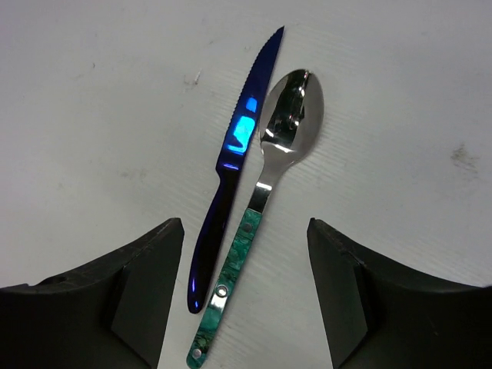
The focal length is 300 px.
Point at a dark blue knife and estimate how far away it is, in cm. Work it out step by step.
Location: (247, 113)
Edges: (188, 308), (267, 41)
Apparent size = sqrt((267 - 188)**2 + (308 - 41)**2) = 278 px
Physical size ~ 20.0 cm
Depth = focal length * physical size / apparent size = 300 * 20.0 / 278 = 21.6 cm
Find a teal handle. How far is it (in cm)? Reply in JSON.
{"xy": [250, 222], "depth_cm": 20.5}
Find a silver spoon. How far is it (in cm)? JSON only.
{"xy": [290, 121], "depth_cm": 18.9}
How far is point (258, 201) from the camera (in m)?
0.21
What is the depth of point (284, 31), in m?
0.22
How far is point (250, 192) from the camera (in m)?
0.21
